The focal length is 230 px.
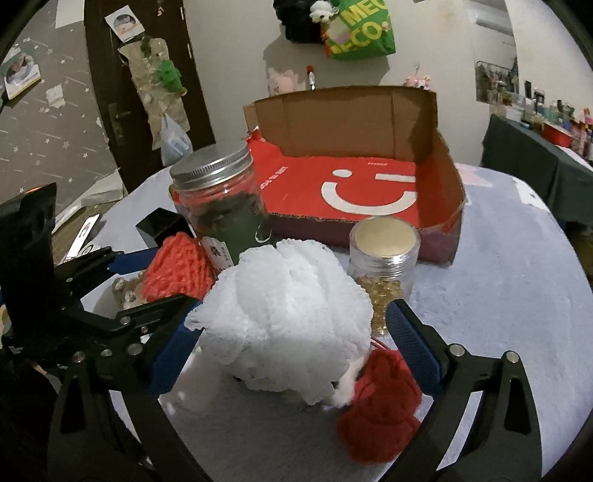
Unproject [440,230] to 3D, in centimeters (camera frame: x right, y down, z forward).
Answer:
(11.3, -0.5, 15.3)

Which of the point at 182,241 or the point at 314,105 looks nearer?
the point at 182,241

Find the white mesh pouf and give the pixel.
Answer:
(285, 319)

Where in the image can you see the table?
(519, 297)

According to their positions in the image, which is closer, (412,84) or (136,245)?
(136,245)

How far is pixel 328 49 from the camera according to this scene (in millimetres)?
790

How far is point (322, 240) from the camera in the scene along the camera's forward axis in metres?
0.23

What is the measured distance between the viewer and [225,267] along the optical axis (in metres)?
0.16

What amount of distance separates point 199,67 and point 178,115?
449 mm

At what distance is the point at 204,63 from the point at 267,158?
1.44m

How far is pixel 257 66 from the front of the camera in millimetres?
1114

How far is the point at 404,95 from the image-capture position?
29.4cm

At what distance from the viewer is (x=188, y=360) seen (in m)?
0.15

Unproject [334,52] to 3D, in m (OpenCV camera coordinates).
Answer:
(0.184, -0.855, 0.792)

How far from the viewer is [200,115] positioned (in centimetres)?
139.3

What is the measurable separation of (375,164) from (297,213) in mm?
193

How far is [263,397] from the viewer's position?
125mm

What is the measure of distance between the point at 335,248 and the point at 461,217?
124mm

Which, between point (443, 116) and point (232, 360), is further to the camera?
point (443, 116)
